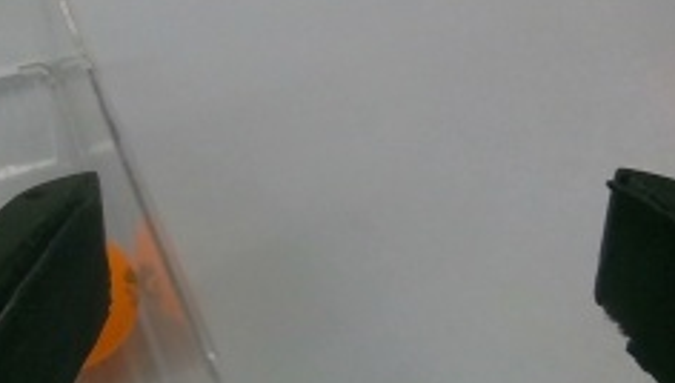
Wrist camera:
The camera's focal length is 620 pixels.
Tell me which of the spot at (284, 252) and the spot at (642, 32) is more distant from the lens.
spot at (642, 32)
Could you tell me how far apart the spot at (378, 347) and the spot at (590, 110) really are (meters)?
0.166
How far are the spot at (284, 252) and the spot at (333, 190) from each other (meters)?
0.035
